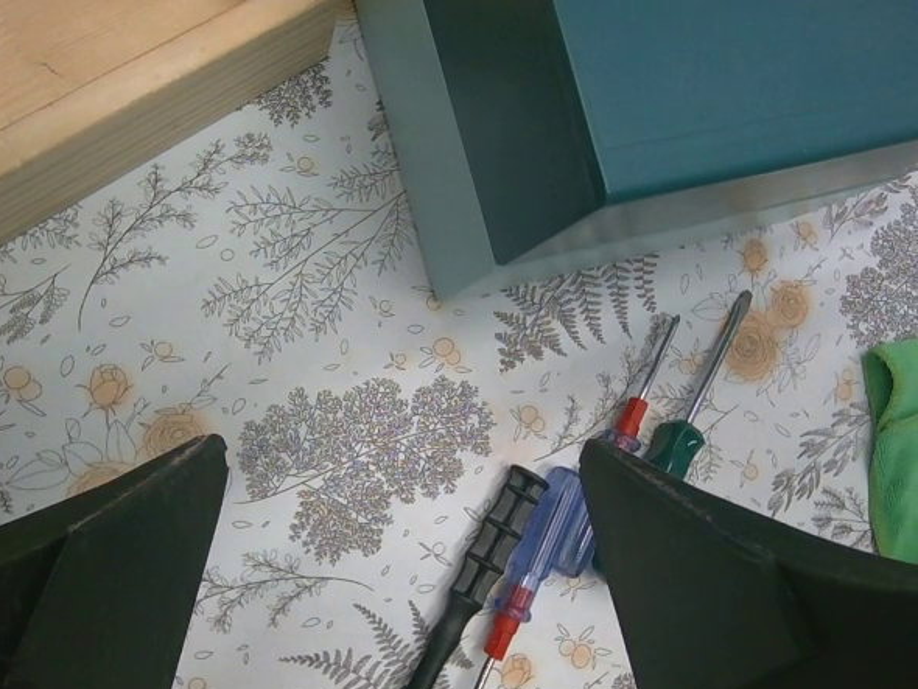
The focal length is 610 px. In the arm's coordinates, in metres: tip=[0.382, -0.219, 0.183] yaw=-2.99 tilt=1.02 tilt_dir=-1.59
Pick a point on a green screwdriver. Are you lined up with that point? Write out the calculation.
Green screwdriver: pixel (677, 442)
Going straight down, the gripper lands at: (319, 450)
Offset right in the picture ≈ 0.191 m
Offset up in the picture ≈ 0.005 m
Picture right, in the arm's axes = (cos(yaw), sin(yaw)) = (cos(-2.99), sin(-2.99)) = (-0.989, -0.151)
Picture up, in the arm's axes = (-sin(yaw), cos(yaw)) = (0.151, -0.989)
Move = offset right * picture right + offset up * picture up = 0.191 * (-0.989, -0.151) + 0.005 * (0.151, -0.989) = (-0.188, -0.034) m
New position = tip + move = (0.382, -0.219) + (-0.188, -0.034) = (0.194, -0.253) m
Length of the move = sqrt((-0.188)^2 + (-0.034)^2) = 0.191 m
Lined up (within 0.02 m)? 0.191 >= 0.02, so no
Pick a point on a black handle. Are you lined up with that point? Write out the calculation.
Black handle: pixel (448, 629)
Going straight down, the gripper lands at: (319, 450)
Offset right in the picture ≈ 0.064 m
Offset up in the picture ≈ -0.088 m
Picture right, in the arm's axes = (cos(yaw), sin(yaw)) = (cos(-2.99), sin(-2.99)) = (-0.989, -0.151)
Picture up, in the arm's axes = (-sin(yaw), cos(yaw)) = (0.151, -0.989)
Move = offset right * picture right + offset up * picture up = 0.064 * (-0.989, -0.151) + (-0.088) * (0.151, -0.989) = (-0.077, 0.077) m
New position = tip + move = (0.382, -0.219) + (-0.077, 0.077) = (0.305, -0.142) m
Length of the move = sqrt((-0.077)^2 + 0.077^2) = 0.109 m
Lined up (within 0.02 m)? 0.109 >= 0.02, so no
